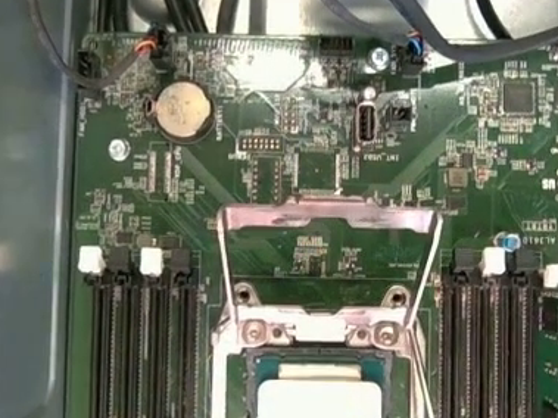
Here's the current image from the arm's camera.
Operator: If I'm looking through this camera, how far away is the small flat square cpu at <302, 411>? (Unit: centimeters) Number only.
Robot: 20.0
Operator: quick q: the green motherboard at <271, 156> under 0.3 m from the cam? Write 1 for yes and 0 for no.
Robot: 1
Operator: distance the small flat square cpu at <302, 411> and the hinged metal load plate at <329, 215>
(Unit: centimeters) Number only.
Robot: 6.9
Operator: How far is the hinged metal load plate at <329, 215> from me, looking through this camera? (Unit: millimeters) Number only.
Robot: 207
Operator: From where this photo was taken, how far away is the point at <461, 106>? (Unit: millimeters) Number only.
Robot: 215
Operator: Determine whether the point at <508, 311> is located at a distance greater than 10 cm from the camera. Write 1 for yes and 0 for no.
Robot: 1
